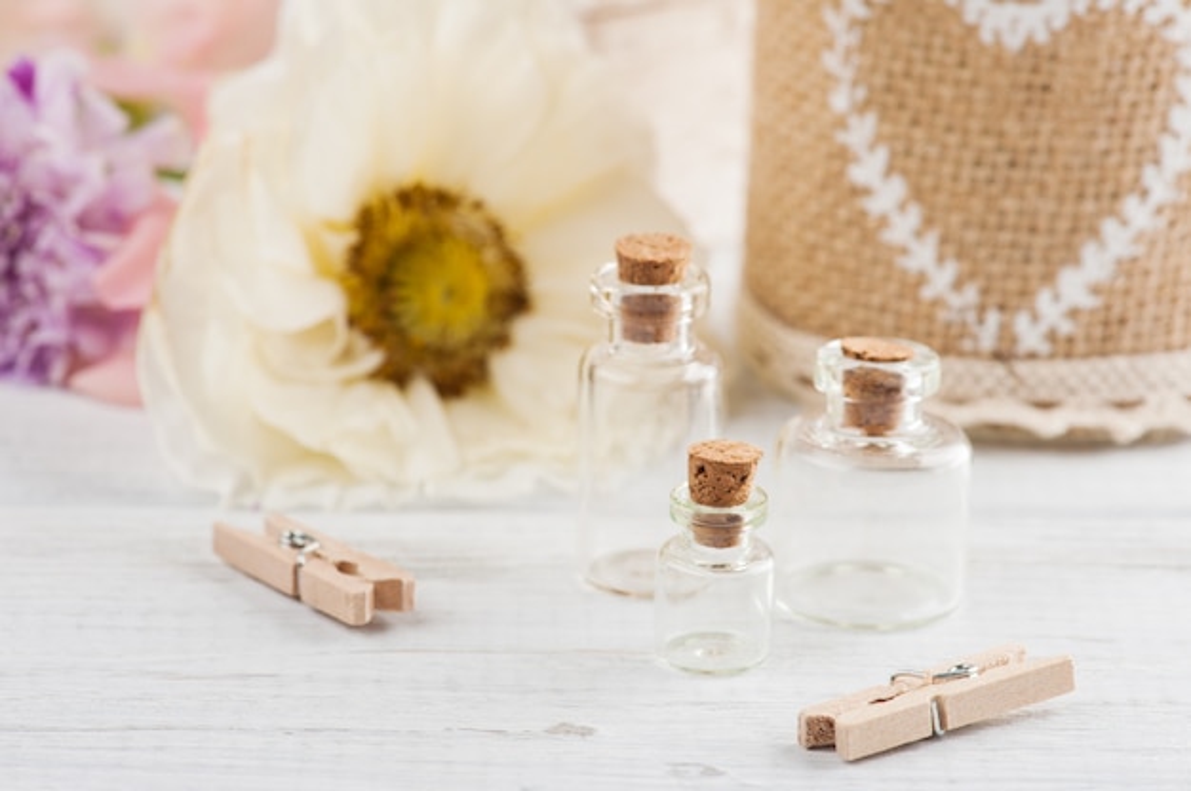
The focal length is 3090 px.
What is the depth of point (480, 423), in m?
0.40
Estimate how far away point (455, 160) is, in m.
0.40
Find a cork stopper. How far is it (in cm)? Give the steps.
Pixel: (720, 487)
Opposite edges: (714, 546), (725, 440)
Apparent size = sqrt((725 - 714)^2 + (546 - 440)^2) = 107 px
True size ≈ 1.1 cm
Distance = focal length * true size / apparent size = 3090 * 1.1 / 107 = 31.8 cm
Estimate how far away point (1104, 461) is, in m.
0.39
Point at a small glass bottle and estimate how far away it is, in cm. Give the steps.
Pixel: (640, 405)
Opposite edges: (613, 592), (663, 234)
Apparent size = sqrt((663 - 613)^2 + (592 - 234)^2) = 361 px
True size ≈ 4.2 cm
Distance = focal length * true size / apparent size = 3090 * 4.2 / 361 = 36.0 cm
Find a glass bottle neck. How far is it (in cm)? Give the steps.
Pixel: (876, 415)
Opposite edges: (826, 413), (921, 417)
Apparent size = sqrt((921 - 826)^2 + (417 - 413)^2) = 95 px
True size ≈ 1.1 cm
Distance = focal length * true size / apparent size = 3090 * 1.1 / 95 = 35.8 cm
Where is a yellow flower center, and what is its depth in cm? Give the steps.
Pixel: (432, 286)
Opposite edges: (406, 187), (463, 392)
Apparent size = sqrt((463 - 406)^2 + (392 - 187)^2) = 213 px
True size ≈ 2.7 cm
Distance = focal length * true size / apparent size = 3090 * 2.7 / 213 = 39.2 cm
